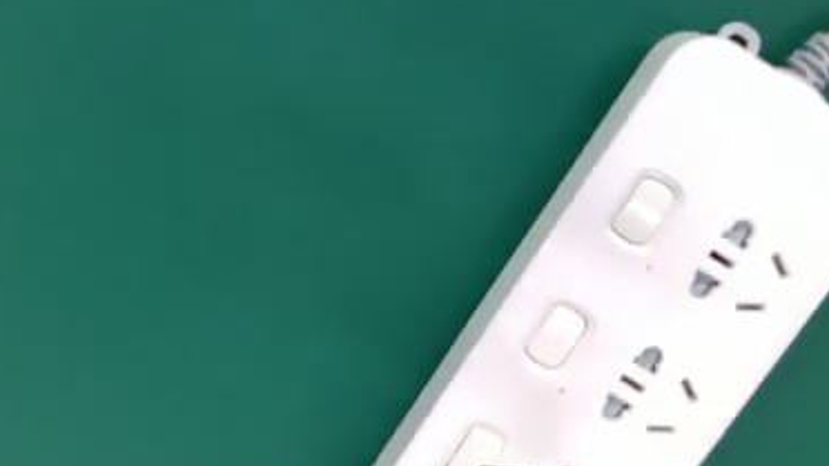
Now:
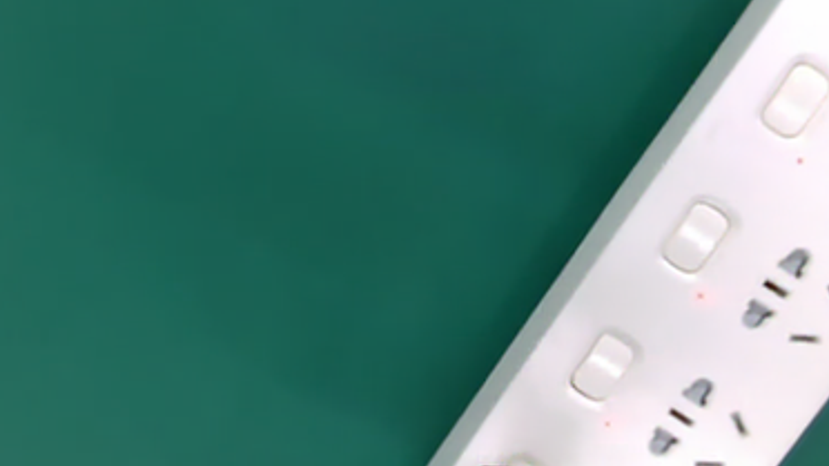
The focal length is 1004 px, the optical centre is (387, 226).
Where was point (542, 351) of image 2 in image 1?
[415, 442]
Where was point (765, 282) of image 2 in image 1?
[622, 377]
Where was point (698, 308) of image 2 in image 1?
[560, 403]
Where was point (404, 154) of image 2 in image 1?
[289, 252]
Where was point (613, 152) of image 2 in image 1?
[487, 249]
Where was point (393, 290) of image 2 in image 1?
[283, 379]
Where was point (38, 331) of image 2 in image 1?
out of view
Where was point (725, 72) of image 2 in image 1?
[579, 183]
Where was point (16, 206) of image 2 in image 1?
out of view
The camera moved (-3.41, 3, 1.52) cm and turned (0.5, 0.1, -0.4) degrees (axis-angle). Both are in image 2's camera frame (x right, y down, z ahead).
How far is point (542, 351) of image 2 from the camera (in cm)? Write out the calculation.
In image 1: (415, 442)
Lens distortion: small
With the camera's turn undone = (415, 442) rotated by (-0.5, -0.1, 0.4) degrees = (412, 451)
Shift in x = 412 - 542 = -130 px
Pixels from centre = 412 - 387 = 25 px
Depth = (focal length · move right - pixels from centre · move ahead) / shift = (1004 · (-3.41) - 25 · 1.52) / (-130) = (-3423.64 - 38) / (-130) = -3461.64 / (-130) = 26.6 cm
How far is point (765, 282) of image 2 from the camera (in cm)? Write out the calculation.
In image 1: (622, 377)
Lens distortion: small
With the camera's turn undone = (622, 377) rotated by (-0.5, -0.1, 0.4) degrees = (619, 388)
Shift in x = 619 - 765 = -146 px
Pixels from centre = 619 - 387 = 232 px
Depth = (focal length · move right - pixels from centre · move ahead) / shift = (1004 · (-3.41) - 232 · 1.52) / (-146) = (-3423.64 - 352.64) / (-146) = -3776.28 / (-146) = 25.9 cm
